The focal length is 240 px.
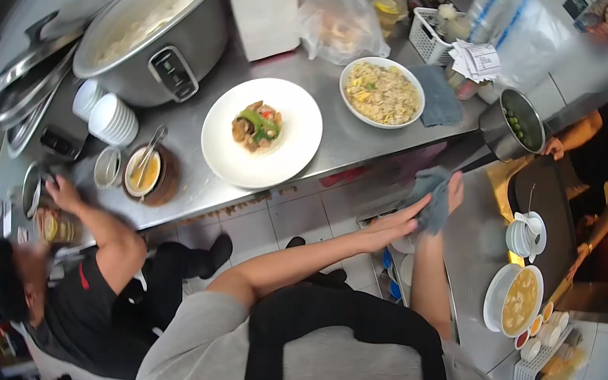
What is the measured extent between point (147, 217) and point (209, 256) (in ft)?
2.110

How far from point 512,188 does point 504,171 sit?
0.173 ft

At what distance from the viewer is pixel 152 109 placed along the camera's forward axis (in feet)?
1.807

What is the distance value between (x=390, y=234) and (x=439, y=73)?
20.10 inches

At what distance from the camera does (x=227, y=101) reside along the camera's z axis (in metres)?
0.497

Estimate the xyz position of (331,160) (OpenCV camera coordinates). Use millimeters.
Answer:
(62, -68, 537)

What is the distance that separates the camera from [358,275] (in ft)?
3.712

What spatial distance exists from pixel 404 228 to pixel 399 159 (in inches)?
22.58

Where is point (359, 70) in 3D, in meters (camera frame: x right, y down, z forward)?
(0.129, -0.288, 0.511)

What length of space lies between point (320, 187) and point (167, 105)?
89.1cm

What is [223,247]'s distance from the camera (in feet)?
4.006

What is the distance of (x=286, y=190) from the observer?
51.79 inches

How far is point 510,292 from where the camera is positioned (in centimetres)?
35.9

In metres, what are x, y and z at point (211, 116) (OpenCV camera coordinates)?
(-0.205, -0.161, 0.480)

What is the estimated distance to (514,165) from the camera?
0.482 metres

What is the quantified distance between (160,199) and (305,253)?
1.151 feet

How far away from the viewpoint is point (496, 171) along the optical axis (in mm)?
487

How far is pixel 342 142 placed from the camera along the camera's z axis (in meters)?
0.553
